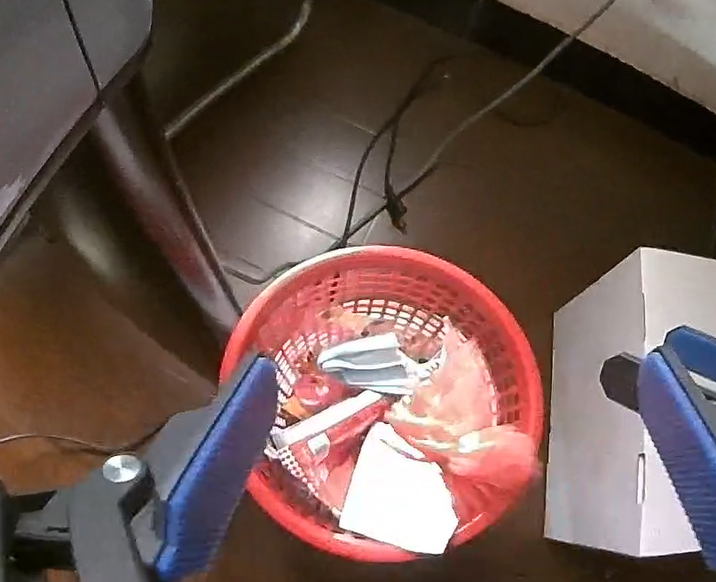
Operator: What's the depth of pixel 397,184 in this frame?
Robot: 87.3 cm
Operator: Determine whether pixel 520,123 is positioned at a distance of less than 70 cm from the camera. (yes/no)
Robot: no
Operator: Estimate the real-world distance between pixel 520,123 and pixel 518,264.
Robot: 28.0 cm
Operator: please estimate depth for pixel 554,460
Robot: 72.3 cm
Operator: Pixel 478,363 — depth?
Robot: 38.8 cm
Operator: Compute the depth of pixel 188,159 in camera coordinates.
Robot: 85.1 cm
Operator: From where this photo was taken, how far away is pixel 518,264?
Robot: 85.5 cm
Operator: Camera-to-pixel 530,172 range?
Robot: 90.7 cm
